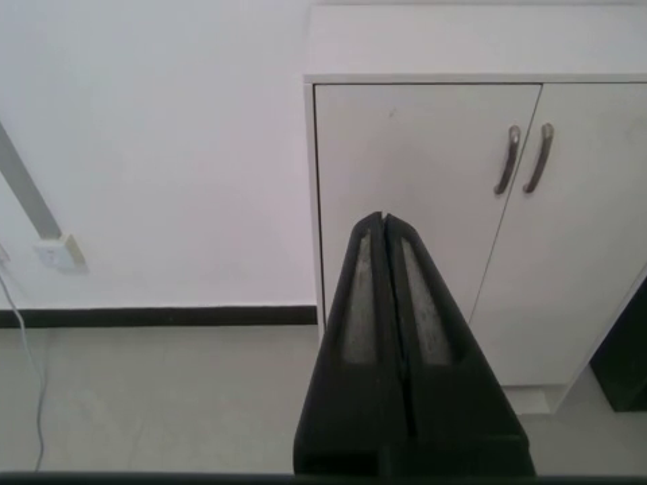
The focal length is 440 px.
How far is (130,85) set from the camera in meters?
0.830

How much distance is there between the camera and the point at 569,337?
843 millimetres

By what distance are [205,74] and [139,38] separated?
0.118m

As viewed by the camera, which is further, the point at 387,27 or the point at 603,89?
the point at 387,27

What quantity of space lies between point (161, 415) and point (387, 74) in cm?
98.5

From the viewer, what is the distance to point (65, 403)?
3.731 feet

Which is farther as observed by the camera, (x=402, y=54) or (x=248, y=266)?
(x=248, y=266)

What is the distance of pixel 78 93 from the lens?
2.763 feet

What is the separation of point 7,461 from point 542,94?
1267 millimetres

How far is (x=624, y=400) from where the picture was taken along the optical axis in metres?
1.009

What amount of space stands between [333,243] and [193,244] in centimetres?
54.2

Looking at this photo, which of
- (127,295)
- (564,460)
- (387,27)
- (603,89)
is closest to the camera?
(603,89)

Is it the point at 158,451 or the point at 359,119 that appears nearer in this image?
the point at 359,119

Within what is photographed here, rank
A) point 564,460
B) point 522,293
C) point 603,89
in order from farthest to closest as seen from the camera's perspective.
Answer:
point 564,460 > point 522,293 > point 603,89

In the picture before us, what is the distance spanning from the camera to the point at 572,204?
24.47 inches

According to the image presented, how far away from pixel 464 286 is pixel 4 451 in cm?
111.1

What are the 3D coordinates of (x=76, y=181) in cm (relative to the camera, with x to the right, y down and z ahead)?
(-52.4, -13.0, 96.8)

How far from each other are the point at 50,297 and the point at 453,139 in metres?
1.148

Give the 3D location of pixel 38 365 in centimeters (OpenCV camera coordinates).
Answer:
(-75.8, 32.9, 121.2)

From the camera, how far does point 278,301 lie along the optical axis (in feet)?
3.984

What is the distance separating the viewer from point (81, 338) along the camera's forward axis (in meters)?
1.259

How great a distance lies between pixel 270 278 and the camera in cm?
115.4

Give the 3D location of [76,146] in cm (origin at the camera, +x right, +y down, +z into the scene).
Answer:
(-49.4, -19.3, 91.4)
